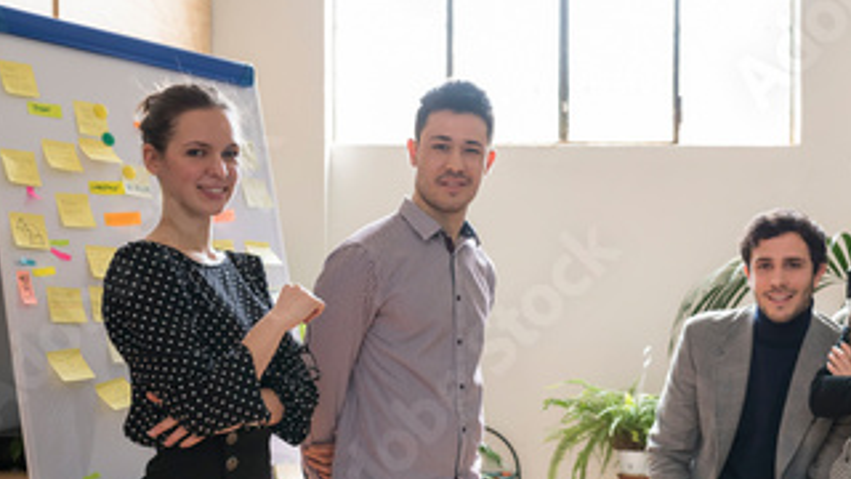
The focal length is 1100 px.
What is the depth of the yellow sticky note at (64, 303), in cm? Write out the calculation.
Edges: (47, 305), (85, 305)
Real size ≈ 7.7 cm
Apparent size = 85 − 47 = 38 px
Distance = focal length × real size ÷ apparent size = 1100 × 7.7 ÷ 38 = 222.9 cm
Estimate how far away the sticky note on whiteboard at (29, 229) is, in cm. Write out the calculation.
Edges: (10, 230), (47, 230)
Real size ≈ 7.4 cm
Apparent size = 47 − 10 = 37 px
Distance = focal length × real size ÷ apparent size = 1100 × 7.4 ÷ 37 = 220.0 cm
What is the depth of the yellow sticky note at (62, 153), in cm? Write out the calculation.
Edges: (42, 141), (82, 170)
Real size ≈ 10.5 cm
Apparent size = √((82 − 42)² + (170 − 141)²) = 49 px
Distance = focal length × real size ÷ apparent size = 1100 × 10.5 ÷ 49 = 235.7 cm
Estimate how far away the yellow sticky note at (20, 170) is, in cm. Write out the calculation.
Edges: (2, 167), (38, 168)
Real size ≈ 7.2 cm
Apparent size = √((38 − 2)² + (168 − 167)²) = 36 px
Distance = focal length × real size ÷ apparent size = 1100 × 7.2 ÷ 36 = 220.0 cm
